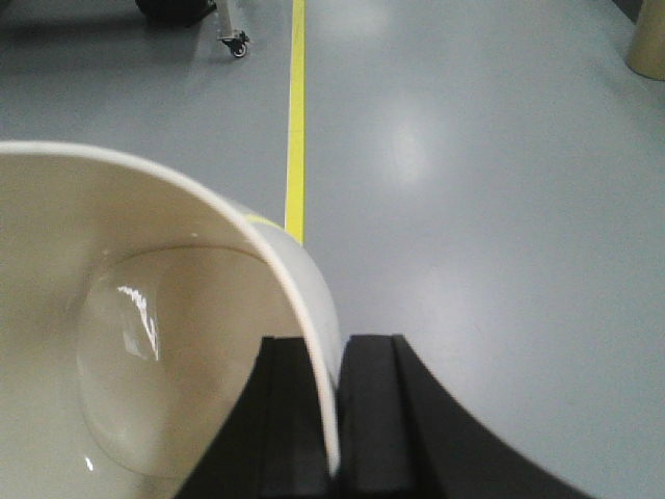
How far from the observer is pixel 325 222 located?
1.50m

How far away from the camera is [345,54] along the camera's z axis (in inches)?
84.15

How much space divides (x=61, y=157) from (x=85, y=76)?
2.26 meters

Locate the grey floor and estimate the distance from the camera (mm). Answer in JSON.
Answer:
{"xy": [499, 209], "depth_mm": 1496}

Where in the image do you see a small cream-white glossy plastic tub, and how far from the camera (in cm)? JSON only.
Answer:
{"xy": [157, 311], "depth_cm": 21.0}

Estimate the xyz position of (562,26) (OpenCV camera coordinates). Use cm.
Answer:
(95.2, -85.6, 218.3)

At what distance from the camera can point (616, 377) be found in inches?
44.82

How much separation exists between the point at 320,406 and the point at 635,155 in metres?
1.79

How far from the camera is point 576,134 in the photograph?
66.81 inches

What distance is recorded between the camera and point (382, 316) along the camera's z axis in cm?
128.0

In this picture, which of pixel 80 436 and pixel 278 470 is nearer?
pixel 278 470

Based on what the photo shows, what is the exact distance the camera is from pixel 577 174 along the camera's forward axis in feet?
5.15

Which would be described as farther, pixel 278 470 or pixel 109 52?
pixel 109 52

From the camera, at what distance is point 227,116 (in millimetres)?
1878

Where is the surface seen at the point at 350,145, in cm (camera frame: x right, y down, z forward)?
(5.6, -29.2, 174.1)

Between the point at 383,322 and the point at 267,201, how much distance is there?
54.9cm

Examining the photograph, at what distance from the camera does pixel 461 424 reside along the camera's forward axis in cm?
8.7

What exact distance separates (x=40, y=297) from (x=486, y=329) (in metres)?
1.17

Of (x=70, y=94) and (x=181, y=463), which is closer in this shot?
(x=181, y=463)
